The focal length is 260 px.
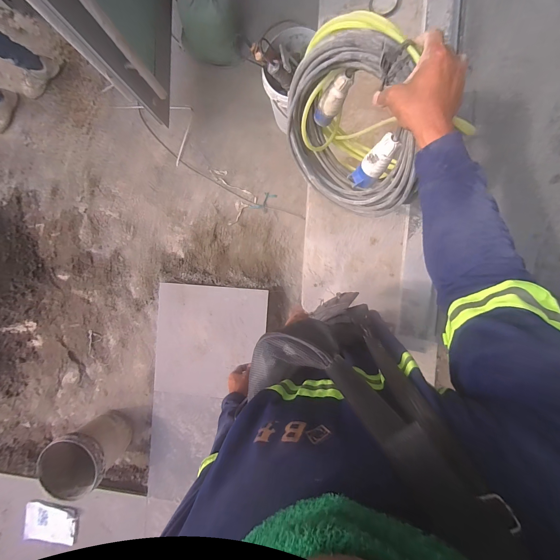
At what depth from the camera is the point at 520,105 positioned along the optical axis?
55.1cm

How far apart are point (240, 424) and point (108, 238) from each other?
162.4cm

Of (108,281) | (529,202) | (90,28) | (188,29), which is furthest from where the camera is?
(108,281)

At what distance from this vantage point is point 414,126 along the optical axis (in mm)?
371

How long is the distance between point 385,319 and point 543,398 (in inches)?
28.15

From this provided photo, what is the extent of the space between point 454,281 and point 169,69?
175.3 centimetres

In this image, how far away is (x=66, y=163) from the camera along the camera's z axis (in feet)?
5.25

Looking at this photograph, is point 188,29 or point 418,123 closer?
point 418,123

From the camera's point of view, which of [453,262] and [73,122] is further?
[73,122]

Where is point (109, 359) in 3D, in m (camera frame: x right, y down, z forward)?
(-1.036, 0.484, 1.601)

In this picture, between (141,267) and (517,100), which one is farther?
(141,267)

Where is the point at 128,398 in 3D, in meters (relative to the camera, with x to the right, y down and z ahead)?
(-0.940, 0.736, 1.635)

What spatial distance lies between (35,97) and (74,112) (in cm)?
25.4

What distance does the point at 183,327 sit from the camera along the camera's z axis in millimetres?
1434

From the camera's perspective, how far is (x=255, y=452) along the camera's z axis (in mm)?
291

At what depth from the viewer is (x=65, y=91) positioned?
1.61m

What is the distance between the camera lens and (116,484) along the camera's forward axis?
1.55 metres

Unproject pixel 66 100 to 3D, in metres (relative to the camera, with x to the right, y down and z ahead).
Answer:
(-1.310, -1.097, 1.616)

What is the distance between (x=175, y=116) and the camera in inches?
57.71

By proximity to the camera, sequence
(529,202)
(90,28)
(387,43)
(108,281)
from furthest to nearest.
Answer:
(108,281)
(90,28)
(529,202)
(387,43)

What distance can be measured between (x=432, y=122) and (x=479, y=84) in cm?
58.1

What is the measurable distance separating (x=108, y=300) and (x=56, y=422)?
2.786 feet

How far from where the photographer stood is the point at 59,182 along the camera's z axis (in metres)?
1.60
